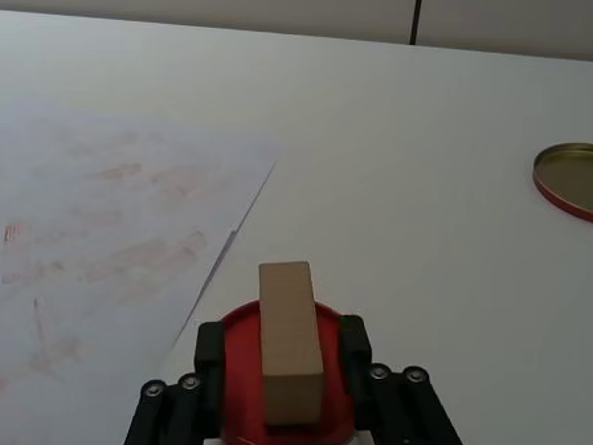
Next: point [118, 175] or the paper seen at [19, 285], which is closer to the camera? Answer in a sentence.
Of point [118, 175] and the paper seen at [19, 285], the lower depth value goes to the paper seen at [19, 285].
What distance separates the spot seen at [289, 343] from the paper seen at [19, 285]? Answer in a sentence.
The spot seen at [289, 343] and the paper seen at [19, 285] are 5.8 in apart.
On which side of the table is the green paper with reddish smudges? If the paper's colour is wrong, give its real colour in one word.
White
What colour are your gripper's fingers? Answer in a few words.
They are black.
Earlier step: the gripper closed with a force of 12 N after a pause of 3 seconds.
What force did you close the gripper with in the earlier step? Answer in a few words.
A force of 12 N.
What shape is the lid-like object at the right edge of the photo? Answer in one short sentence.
It looks round and shallow, with a raised rim.
